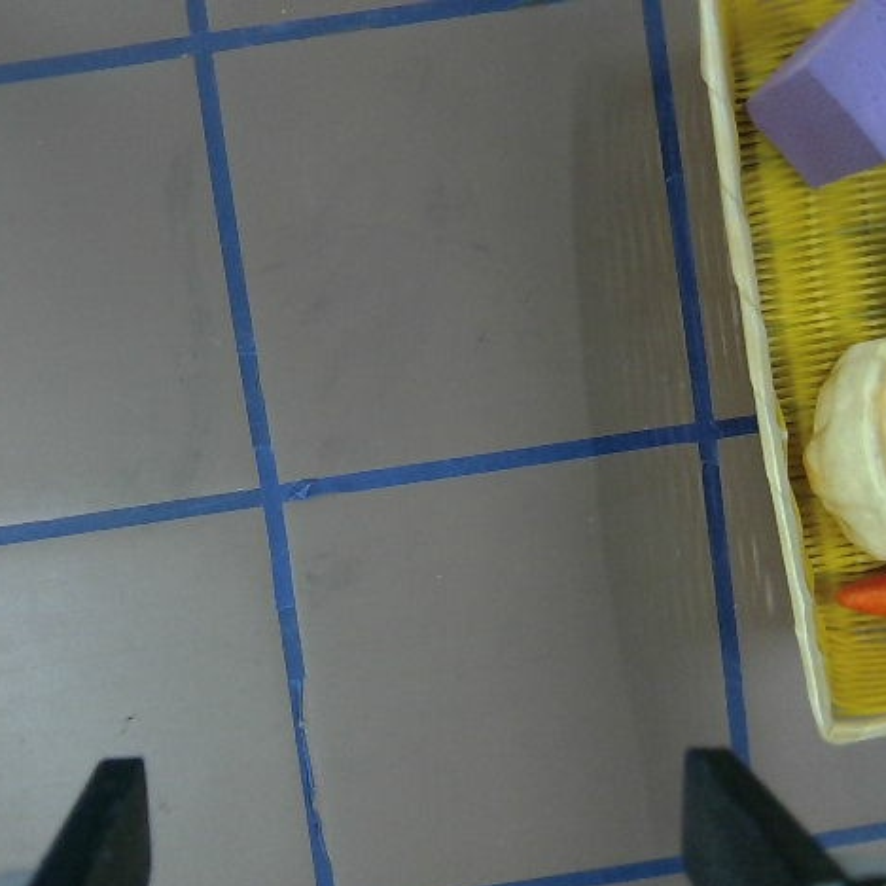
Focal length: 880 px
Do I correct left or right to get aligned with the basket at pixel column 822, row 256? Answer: Right.
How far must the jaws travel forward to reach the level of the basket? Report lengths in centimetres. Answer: 32.4 centimetres.
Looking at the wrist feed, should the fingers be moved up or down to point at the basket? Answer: Up.
